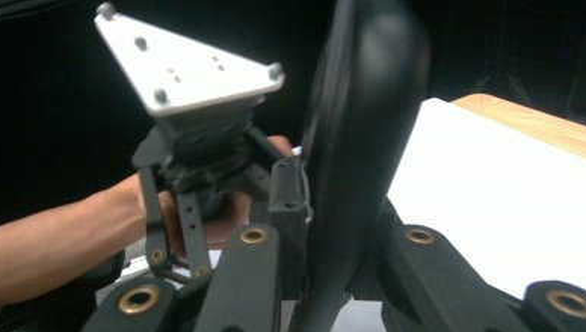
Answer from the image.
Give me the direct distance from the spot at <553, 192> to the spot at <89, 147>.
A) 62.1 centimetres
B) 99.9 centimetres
B)
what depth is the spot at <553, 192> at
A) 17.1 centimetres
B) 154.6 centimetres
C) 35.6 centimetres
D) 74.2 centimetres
C)
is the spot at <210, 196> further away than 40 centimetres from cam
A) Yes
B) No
B)
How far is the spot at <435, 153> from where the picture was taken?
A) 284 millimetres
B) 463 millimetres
B)
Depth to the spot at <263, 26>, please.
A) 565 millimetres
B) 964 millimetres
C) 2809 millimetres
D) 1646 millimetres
B)
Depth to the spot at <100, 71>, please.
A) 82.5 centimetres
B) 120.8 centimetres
A)
